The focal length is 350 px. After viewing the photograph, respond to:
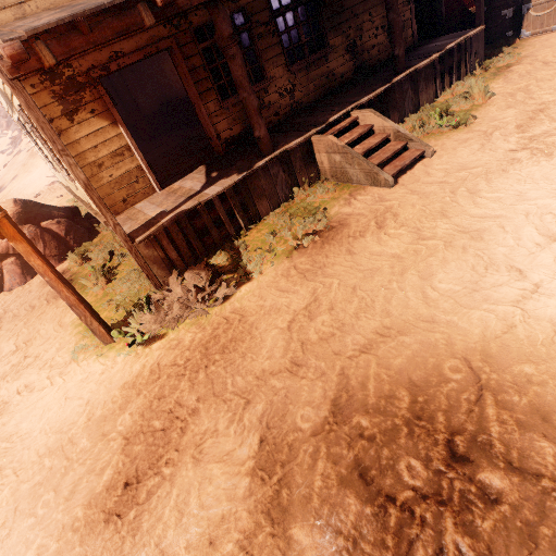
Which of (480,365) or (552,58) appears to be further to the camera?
(552,58)

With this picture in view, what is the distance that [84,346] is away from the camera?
17.9 ft

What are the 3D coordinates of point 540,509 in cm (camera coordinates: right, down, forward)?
(164, 146, 217)

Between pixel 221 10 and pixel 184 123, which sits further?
pixel 184 123

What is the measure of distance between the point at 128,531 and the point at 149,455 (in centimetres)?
67

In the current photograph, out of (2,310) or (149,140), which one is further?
(149,140)

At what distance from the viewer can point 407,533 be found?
7.53 feet

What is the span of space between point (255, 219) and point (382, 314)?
3.66 m

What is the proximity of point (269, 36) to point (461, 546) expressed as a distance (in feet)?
30.0

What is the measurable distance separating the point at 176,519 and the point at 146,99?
1490 cm

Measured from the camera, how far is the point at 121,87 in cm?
1397

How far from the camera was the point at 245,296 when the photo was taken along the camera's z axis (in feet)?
16.7

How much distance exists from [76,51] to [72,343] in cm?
425

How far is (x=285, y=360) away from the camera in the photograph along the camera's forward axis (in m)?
3.84

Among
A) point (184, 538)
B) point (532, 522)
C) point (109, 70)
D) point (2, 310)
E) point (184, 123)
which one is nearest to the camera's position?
point (532, 522)

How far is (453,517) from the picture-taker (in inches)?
89.3

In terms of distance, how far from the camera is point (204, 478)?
3093 millimetres

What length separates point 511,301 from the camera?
3436mm

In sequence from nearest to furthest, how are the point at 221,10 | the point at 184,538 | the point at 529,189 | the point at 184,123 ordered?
1. the point at 184,538
2. the point at 529,189
3. the point at 221,10
4. the point at 184,123

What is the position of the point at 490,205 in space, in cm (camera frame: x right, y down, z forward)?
(286, -97, 476)

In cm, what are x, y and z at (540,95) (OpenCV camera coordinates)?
(512, -356, 697)

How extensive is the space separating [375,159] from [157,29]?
4.73 m

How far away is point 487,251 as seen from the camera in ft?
13.4
